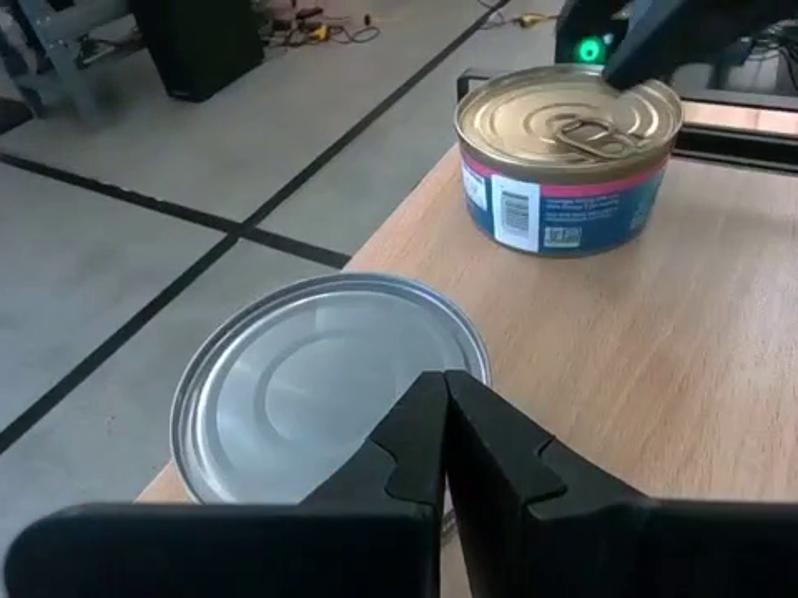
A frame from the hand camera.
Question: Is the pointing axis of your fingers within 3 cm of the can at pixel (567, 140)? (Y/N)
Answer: N.

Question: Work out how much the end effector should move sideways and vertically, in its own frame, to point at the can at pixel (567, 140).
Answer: Right 5.2 cm; up 4.5 cm.

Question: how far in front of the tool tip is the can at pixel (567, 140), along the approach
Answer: 11.3 cm.

